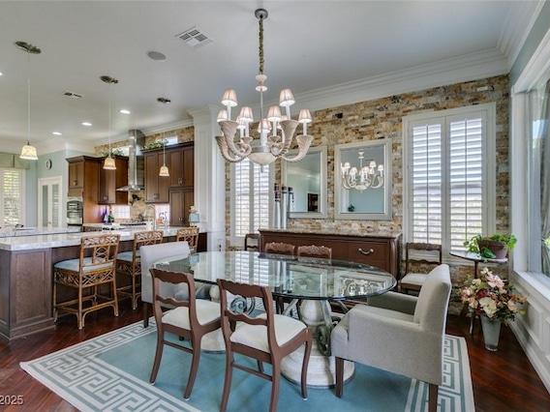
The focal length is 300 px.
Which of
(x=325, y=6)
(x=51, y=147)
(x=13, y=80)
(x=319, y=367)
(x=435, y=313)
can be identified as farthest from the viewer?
(x=51, y=147)

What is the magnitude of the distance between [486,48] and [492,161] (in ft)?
4.15

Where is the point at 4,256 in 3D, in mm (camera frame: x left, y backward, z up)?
(2786, -3091, -524)

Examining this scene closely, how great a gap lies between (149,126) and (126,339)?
5.10m

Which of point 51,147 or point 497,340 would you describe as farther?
point 51,147

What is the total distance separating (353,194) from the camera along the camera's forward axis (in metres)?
4.36

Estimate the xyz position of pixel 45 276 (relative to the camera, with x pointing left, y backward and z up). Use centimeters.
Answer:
(252, -328, -77)

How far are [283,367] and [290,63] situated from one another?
11.1ft

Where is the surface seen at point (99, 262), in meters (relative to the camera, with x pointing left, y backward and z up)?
(2.01, -3.43, -0.65)

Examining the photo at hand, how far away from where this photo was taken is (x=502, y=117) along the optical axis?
3.38 m

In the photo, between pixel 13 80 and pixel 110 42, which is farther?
pixel 13 80

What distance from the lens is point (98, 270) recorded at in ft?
11.1

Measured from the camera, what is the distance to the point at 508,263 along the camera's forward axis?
3248 mm

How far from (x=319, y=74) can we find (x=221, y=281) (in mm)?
3286

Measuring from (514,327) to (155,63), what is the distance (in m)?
5.11

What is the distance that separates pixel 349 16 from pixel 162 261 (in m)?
3.05

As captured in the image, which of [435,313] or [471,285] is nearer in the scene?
[435,313]

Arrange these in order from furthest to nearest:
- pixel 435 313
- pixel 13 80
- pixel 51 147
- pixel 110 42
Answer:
pixel 51 147, pixel 13 80, pixel 110 42, pixel 435 313

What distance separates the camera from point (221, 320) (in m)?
2.05

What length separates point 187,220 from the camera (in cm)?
595

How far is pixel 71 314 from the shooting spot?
3640mm

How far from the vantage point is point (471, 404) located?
1966 millimetres

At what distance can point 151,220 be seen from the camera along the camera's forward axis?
7.03 metres
